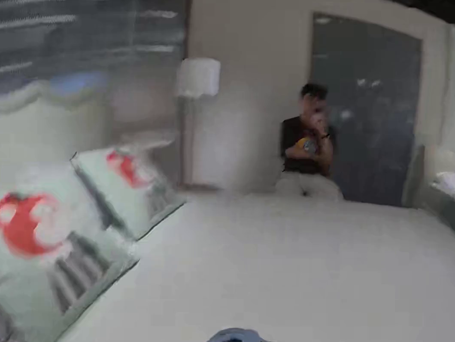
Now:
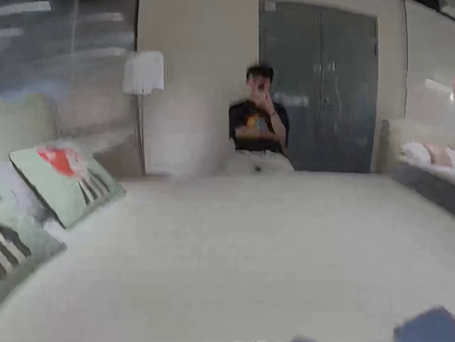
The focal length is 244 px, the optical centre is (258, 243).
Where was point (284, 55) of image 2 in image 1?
[332, 70]
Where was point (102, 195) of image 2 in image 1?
[164, 207]
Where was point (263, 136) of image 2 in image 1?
[312, 158]
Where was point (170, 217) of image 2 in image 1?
[241, 240]
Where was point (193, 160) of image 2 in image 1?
[235, 168]
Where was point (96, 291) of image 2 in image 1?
[189, 313]
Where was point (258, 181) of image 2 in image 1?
[307, 206]
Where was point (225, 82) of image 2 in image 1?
[274, 95]
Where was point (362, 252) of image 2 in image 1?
[412, 291]
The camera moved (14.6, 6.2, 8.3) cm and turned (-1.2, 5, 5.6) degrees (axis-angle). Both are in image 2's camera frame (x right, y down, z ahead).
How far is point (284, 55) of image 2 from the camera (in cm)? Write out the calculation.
Match in image 1: (332, 70)
Lens distortion: too large to triangulate
Depth by eye ≈ 215.0 cm
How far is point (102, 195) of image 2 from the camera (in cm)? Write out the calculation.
Match in image 1: (164, 207)
Lens distortion: too large to triangulate
Depth by eye ≈ 84.6 cm
